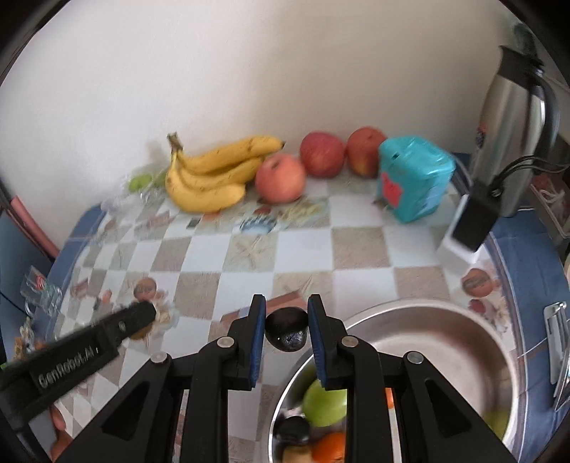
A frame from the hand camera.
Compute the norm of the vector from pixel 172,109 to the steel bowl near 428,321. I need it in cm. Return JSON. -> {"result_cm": 52.5}
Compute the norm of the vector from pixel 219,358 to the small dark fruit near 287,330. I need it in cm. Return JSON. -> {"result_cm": 4.8}
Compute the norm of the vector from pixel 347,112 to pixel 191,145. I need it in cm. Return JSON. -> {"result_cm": 31.9}
